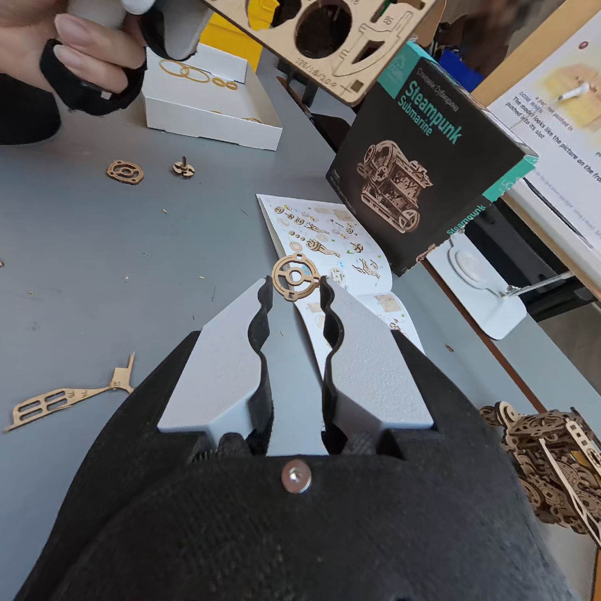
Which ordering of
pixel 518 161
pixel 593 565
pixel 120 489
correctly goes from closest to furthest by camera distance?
1. pixel 120 489
2. pixel 518 161
3. pixel 593 565

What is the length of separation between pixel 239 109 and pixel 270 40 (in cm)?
34.2

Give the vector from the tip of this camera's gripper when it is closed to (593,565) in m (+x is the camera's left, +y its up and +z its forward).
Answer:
(-0.282, -0.267, 0.089)

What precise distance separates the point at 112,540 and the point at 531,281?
137.3cm

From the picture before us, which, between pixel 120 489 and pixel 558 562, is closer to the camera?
pixel 120 489

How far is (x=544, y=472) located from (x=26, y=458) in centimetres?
37.6

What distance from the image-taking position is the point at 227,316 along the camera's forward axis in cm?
10.1

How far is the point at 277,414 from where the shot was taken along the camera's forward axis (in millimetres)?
197

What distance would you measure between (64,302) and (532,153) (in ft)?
1.295

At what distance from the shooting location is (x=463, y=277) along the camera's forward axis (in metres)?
0.400

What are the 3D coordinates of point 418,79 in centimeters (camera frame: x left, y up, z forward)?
(-12.1, 22.7, 25.9)

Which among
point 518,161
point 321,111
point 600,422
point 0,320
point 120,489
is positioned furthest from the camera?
point 321,111

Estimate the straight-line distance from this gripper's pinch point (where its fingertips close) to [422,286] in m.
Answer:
0.269

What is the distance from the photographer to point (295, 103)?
19.31 inches

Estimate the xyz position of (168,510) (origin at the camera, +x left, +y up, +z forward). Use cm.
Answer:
(2.4, -3.8, 4.6)

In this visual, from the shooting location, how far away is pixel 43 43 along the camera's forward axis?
6.11 inches

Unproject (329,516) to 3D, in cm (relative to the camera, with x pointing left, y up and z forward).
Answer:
(-0.5, -3.8, 4.5)

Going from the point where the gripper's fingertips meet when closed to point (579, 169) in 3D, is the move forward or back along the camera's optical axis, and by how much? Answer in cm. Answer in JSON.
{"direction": "forward", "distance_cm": 10.7}

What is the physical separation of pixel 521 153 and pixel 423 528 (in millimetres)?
284

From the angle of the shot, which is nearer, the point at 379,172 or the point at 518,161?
the point at 518,161

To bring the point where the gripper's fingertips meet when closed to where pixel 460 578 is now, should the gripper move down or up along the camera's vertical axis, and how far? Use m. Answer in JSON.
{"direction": "down", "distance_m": 0.056}

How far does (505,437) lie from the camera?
0.787 feet

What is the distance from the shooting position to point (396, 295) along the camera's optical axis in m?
0.325

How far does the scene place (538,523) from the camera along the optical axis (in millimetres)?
240

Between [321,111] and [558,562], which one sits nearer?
[558,562]

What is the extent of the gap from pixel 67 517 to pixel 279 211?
298 mm

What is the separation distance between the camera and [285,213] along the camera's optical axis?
307mm
